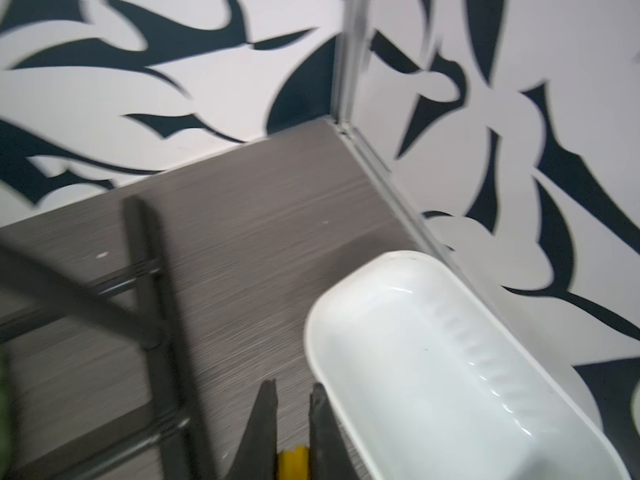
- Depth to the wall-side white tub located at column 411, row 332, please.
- ~0.306m
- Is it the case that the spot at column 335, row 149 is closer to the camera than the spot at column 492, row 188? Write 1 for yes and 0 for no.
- 0
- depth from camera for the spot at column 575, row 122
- ~0.230m
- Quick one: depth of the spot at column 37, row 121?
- ~0.310m
